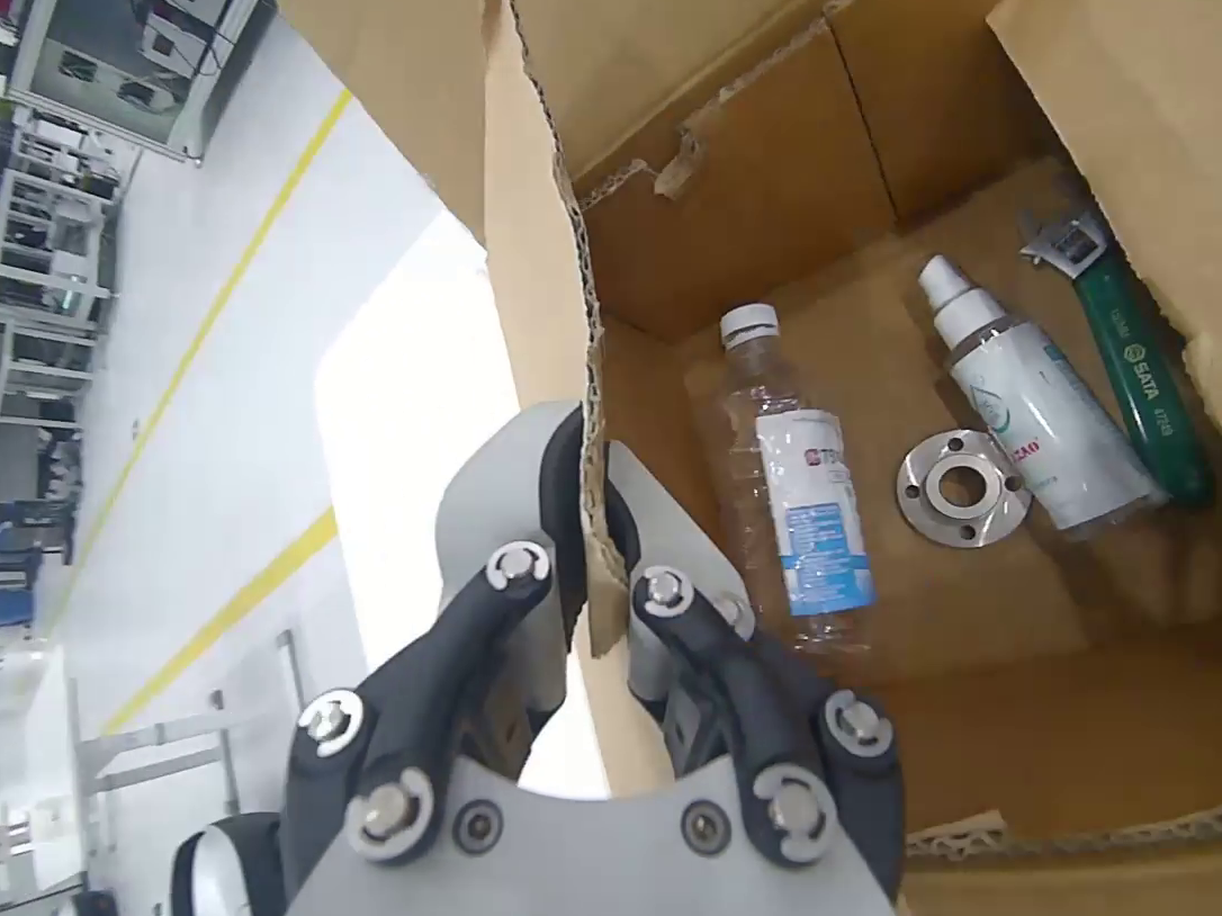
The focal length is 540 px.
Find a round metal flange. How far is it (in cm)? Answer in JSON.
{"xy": [963, 488], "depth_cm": 25.9}
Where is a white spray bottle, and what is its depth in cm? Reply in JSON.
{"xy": [1024, 411], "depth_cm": 22.5}
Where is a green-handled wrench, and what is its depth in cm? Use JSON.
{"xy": [1132, 367], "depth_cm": 21.8}
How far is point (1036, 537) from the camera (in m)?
0.24
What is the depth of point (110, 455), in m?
3.48
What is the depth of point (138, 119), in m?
2.65
